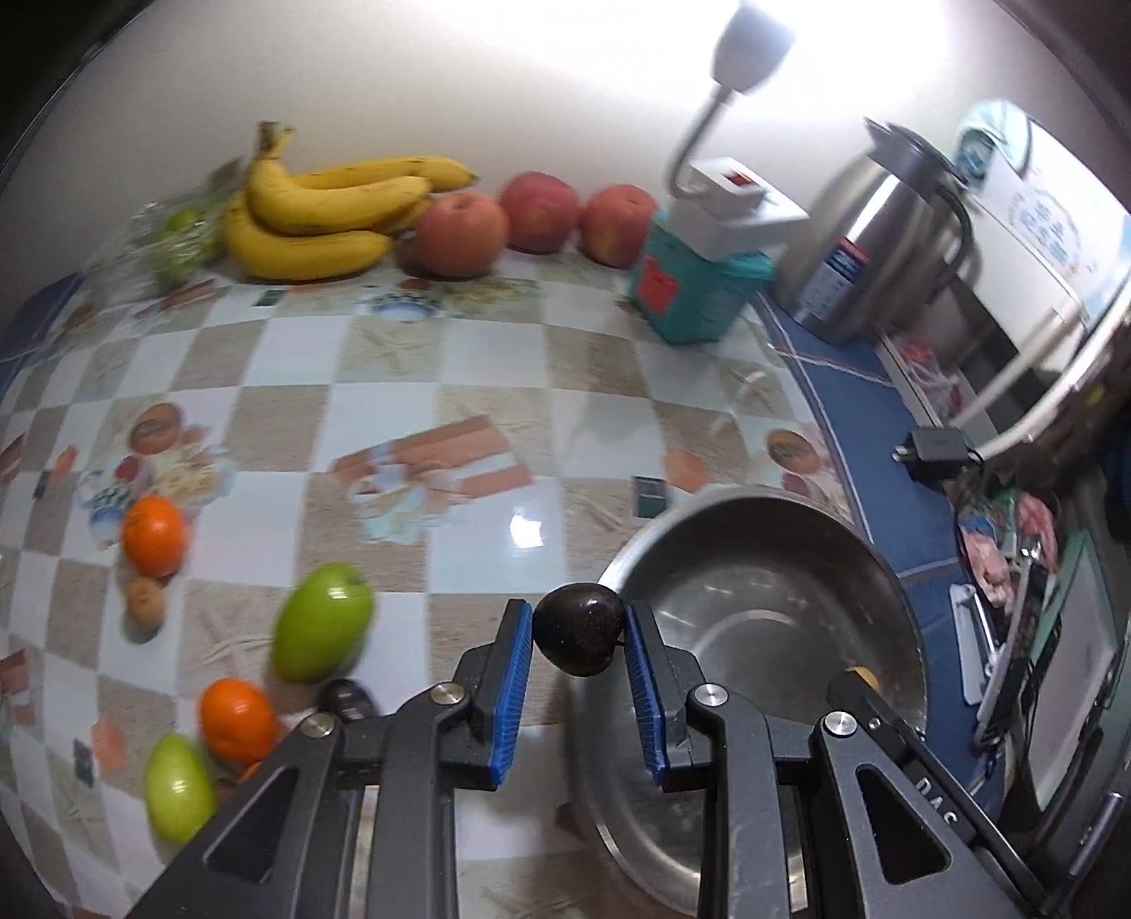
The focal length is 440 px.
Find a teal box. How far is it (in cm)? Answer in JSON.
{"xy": [689, 298], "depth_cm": 27.7}
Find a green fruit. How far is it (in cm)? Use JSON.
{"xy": [324, 620], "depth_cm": 13.9}
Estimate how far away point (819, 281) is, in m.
0.360
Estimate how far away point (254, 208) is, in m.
0.218
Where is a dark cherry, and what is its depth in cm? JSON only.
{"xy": [579, 620], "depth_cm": 11.6}
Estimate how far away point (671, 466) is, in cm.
25.2
